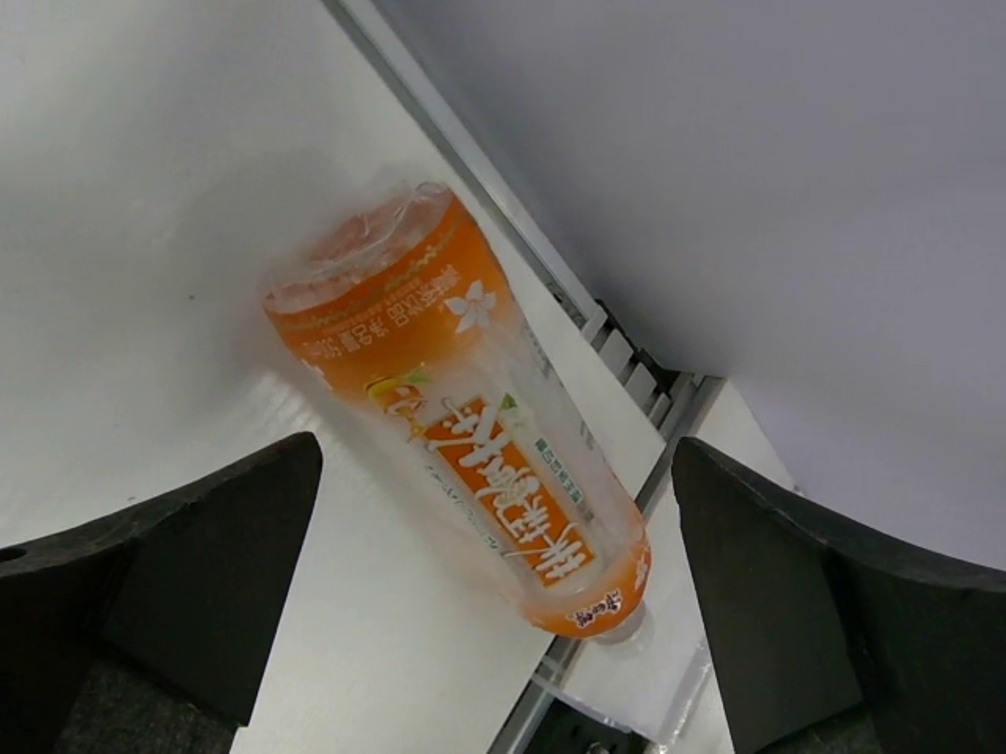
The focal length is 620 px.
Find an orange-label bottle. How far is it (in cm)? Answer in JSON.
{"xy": [423, 330], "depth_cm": 16.0}
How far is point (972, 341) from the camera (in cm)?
23.0
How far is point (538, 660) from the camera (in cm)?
30.0
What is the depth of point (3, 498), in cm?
15.8
